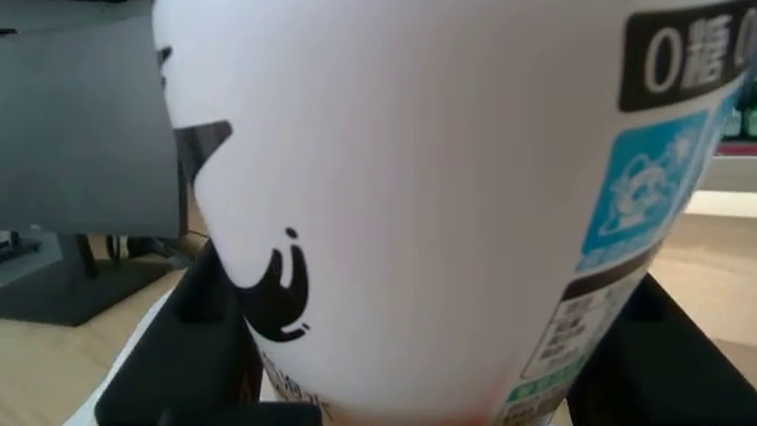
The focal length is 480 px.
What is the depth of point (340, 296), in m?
0.06
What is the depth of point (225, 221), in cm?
6.4
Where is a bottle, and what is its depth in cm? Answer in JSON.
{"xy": [458, 167], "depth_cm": 4.9}
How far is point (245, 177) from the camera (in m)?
0.06
